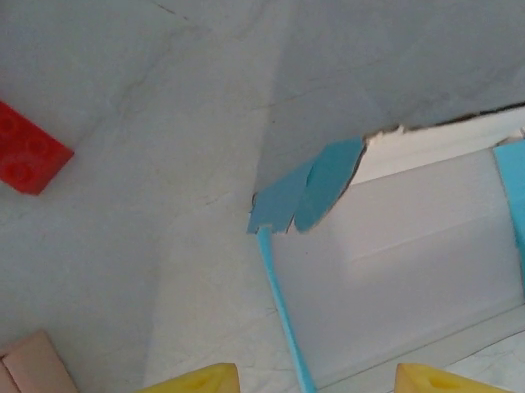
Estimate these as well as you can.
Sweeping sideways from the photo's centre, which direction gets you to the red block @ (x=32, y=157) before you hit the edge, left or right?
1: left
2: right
1
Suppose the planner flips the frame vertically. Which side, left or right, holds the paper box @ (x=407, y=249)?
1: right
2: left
1
